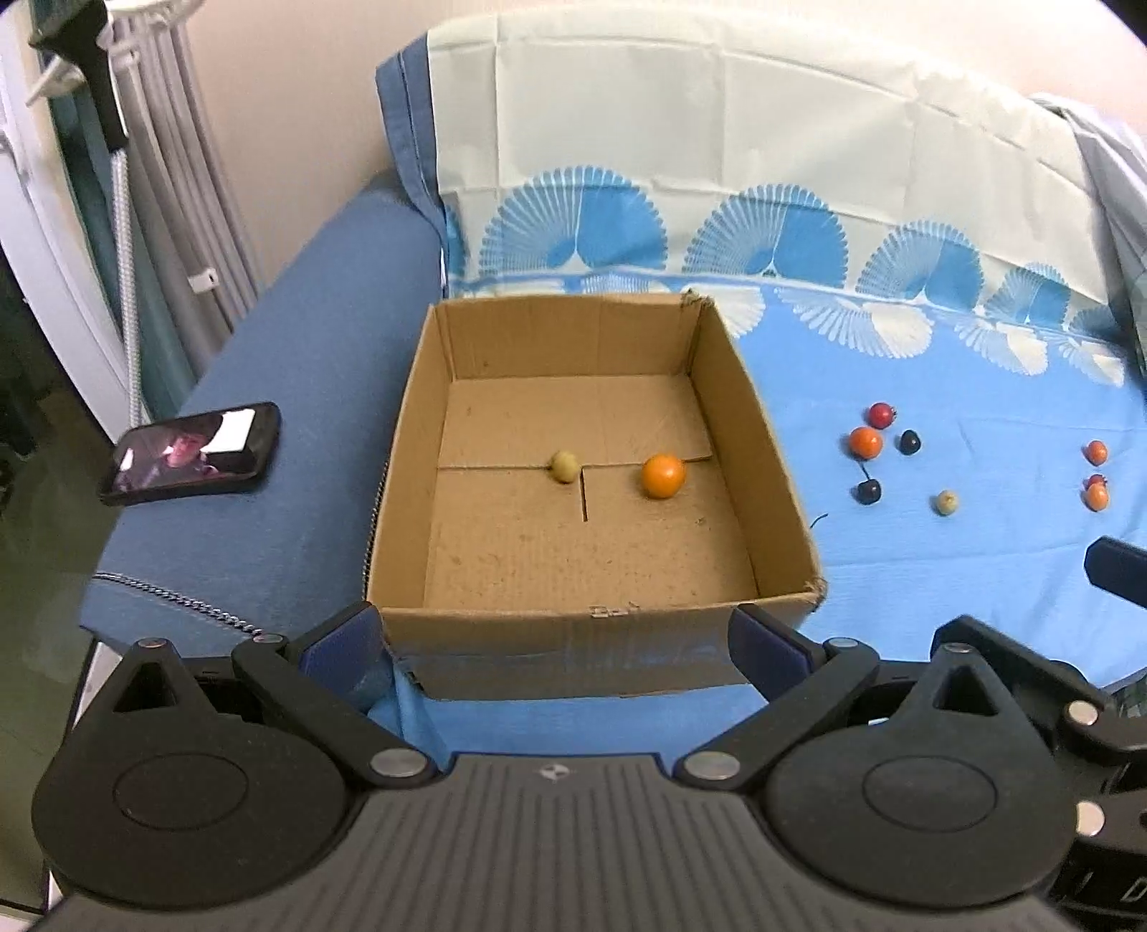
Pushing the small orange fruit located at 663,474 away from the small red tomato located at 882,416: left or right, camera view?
Left

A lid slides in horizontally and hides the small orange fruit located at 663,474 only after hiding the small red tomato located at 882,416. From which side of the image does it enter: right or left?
Right

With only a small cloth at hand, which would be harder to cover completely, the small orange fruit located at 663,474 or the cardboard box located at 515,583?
The cardboard box

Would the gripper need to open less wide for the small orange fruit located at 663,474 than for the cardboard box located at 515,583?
Yes

